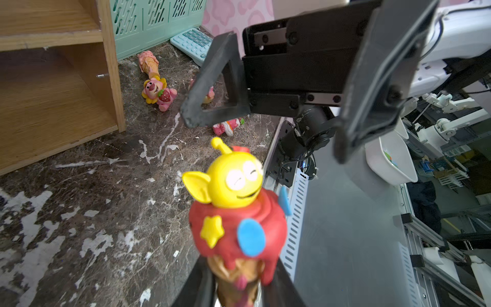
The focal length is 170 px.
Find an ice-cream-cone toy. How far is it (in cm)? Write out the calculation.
Pixel: (237, 221)
Edge pixels: (193, 239), (278, 202)
Size in the image = sqrt((278 - 193)^2 + (239 - 202)^2) = 93 px
Actual size ≈ 3.5 cm
Distance from the camera = focal length * actual size / size in the image = 170 * 3.5 / 93 = 6.4 cm
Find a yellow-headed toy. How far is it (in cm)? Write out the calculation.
Pixel: (229, 186)
Edge pixels: (205, 203), (247, 152)
Size in the image = sqrt((247 - 205)^2 + (203 - 152)^2) = 66 px
Actual size ≈ 2.4 cm
Distance from the camera = focal length * actual size / size in the image = 170 * 2.4 / 66 = 6.2 cm
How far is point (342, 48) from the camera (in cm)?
10.6
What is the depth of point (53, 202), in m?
0.227
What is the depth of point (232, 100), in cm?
15.7
